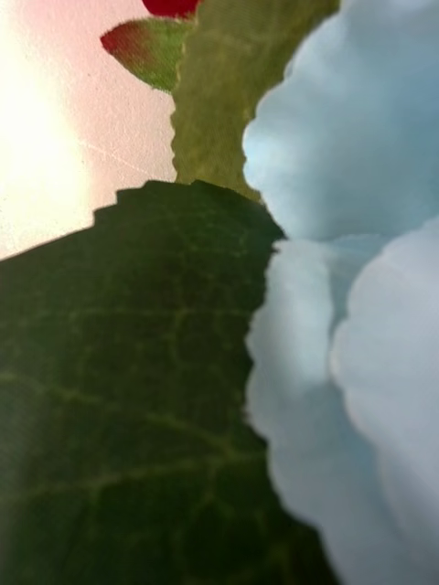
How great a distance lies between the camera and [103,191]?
3.63 inches

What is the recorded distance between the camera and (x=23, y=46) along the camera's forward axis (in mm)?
86

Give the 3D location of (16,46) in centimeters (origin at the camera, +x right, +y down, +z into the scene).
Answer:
(-4.9, -6.0, 8.6)

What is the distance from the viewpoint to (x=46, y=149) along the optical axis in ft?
0.295

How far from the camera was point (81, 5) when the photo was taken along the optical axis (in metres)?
0.086

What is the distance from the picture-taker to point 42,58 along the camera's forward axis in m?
0.087

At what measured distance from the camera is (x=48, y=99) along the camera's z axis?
0.088 metres

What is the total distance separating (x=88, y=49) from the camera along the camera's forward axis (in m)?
0.087

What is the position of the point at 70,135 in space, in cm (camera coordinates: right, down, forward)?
(-3.7, -4.0, 9.0)

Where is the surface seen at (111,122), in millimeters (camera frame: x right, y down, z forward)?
(-27, -43, 90)

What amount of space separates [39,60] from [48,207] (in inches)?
1.39

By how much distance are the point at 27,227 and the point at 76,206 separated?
0.045 feet

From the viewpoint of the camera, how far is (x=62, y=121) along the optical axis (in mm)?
89

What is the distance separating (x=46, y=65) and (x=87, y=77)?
1.0 centimetres

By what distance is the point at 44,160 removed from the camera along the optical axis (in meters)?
0.090
